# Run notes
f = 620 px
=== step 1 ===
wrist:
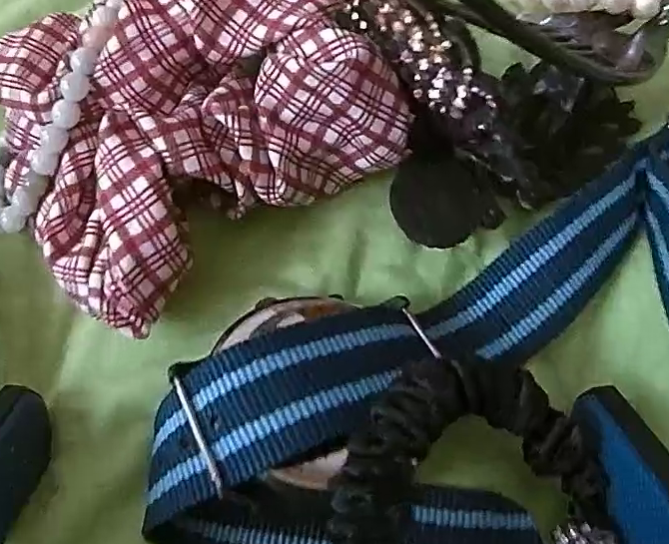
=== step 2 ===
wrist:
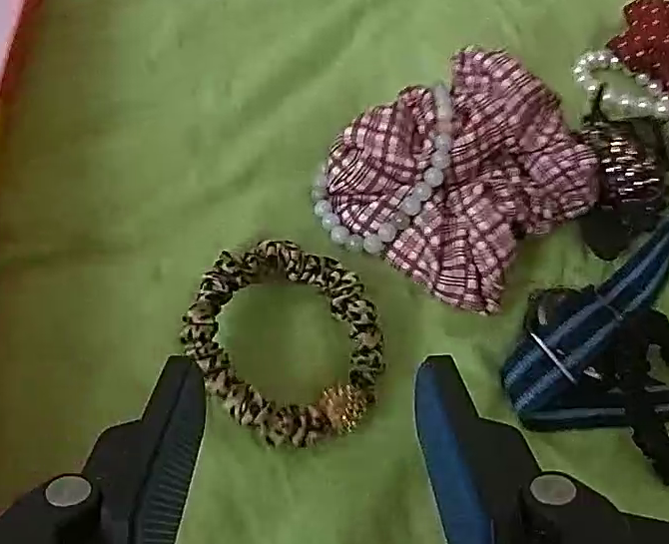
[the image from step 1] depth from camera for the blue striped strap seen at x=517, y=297 115 millimetres
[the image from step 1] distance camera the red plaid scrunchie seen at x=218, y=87 113 millimetres
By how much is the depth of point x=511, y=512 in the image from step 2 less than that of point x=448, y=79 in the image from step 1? 30 millimetres
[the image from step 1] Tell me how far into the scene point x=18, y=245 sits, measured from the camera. 121 millimetres
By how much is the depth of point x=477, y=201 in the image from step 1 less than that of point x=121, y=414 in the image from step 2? 33 millimetres
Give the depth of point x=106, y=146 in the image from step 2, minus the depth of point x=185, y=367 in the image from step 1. 94 millimetres
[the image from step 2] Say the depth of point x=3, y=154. 175 millimetres
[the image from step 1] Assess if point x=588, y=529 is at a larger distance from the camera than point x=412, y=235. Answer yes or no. No
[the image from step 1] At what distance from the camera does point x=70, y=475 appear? 96 millimetres
